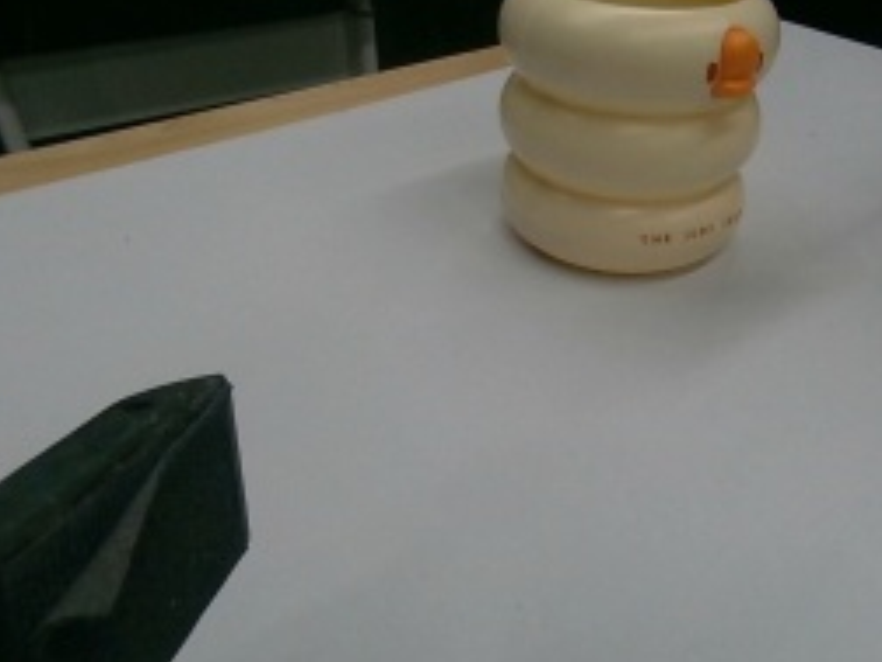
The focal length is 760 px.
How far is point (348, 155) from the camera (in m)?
0.391
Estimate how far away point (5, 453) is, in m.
0.218
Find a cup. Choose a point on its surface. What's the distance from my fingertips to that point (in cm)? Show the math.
Where the fingertips would meet: pixel (604, 419), depth: about 11.4 cm
Cup: pixel (638, 113), depth: about 26.2 cm
Forward = object depth - fingertip depth = 26.2 - 11.4 = 14.8 cm
Right of the fingertips: about 2.5 cm
Down from the fingertips: about -9.5 cm
Total distance = sqrt(forward^2 + right^2 + down^2) = sqrt(14.8^2 + 2.5^2 + (-9.5)^2) = 17.8 cm
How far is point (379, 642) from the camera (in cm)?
17.7
